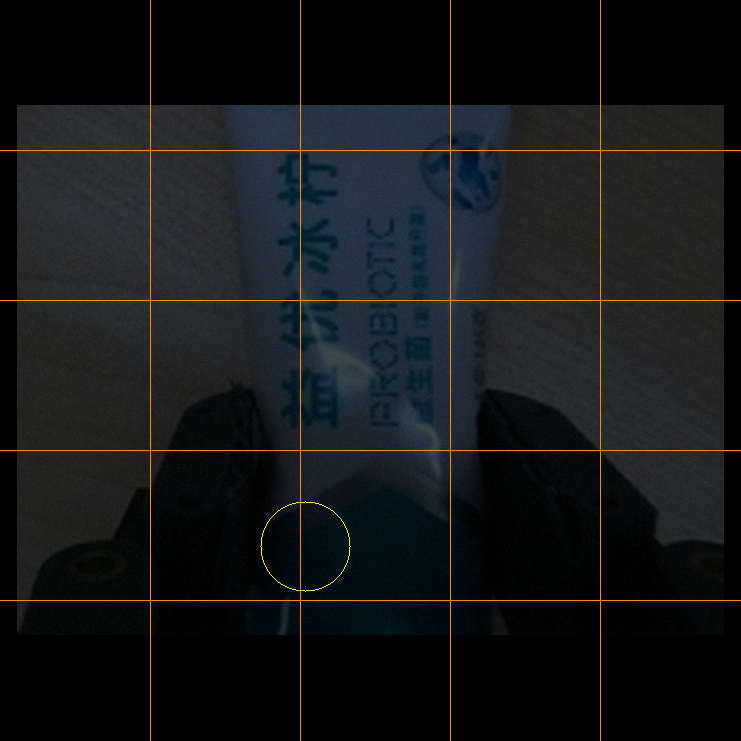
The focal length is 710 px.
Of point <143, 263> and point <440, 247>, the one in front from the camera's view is point <440, 247>.
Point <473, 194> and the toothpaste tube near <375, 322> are 0.8 inches apart.
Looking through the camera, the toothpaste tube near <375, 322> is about 3.4 inches away.
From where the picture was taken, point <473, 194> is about 3.6 inches away.
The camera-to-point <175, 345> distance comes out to 4.4 inches.
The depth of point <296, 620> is 3.1 inches.
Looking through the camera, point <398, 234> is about 3.5 inches away.
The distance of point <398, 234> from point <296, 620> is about 1.9 inches.
